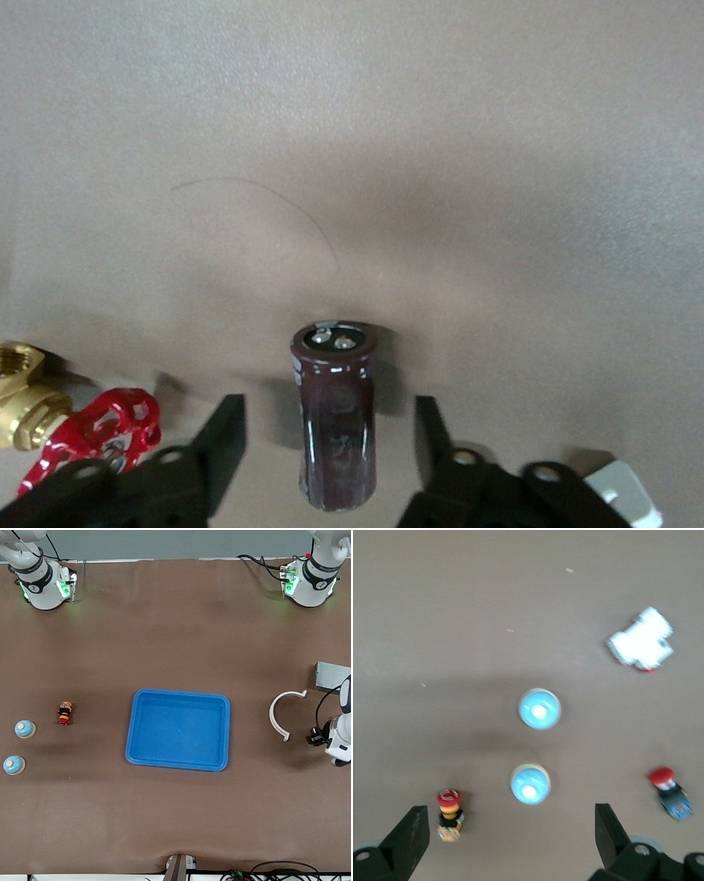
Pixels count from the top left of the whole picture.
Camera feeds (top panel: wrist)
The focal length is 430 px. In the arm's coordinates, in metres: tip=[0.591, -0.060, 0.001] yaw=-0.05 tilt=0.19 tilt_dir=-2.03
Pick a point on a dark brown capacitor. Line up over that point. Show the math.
Dark brown capacitor: pixel (336, 430)
Spot straight below the gripper: (328, 429)
Offset right in the image ≈ 0.005 m
Offset up in the image ≈ 0.015 m
Image right, in the arm's axes = (cos(yaw), sin(yaw)) = (cos(-0.05), sin(-0.05)) = (0.999, -0.050)
Image up, in the arm's axes = (-sin(yaw), cos(yaw)) = (0.050, 0.999)
Move = offset right × image right + offset up × image up = 0.005 × (0.999, -0.050) + 0.015 × (0.050, 0.999) = (0.006, 0.015) m
Goal = tip + move = (0.591, -0.060) + (0.006, 0.015) = (0.597, -0.045) m
Distance to move = √(0.006² + 0.015²) = 0.016 m
Already lined up (within 0.02 m)? 0.016 < 0.02, so yes
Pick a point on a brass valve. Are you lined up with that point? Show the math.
Brass valve: pixel (28, 391)
Spot straight below the gripper: (328, 429)
Offset right in the image ≈ -0.113 m
Offset up in the image ≈ 0.019 m
Image right, in the arm's axes = (cos(yaw), sin(yaw)) = (cos(-0.05), sin(-0.05)) = (0.999, -0.050)
Image up, in the arm's axes = (-sin(yaw), cos(yaw)) = (0.050, 0.999)
Move = offset right × image right + offset up × image up = -0.113 × (0.999, -0.050) + 0.019 × (0.050, 0.999) = (-0.112, 0.025) m
Goal = tip + move = (0.591, -0.060) + (-0.112, 0.025) = (0.479, -0.035) m
Distance to move = √((-0.112)² + 0.025²) = 0.115 m
Lined up (within 0.02 m)? 0.115 ≥ 0.02, so no
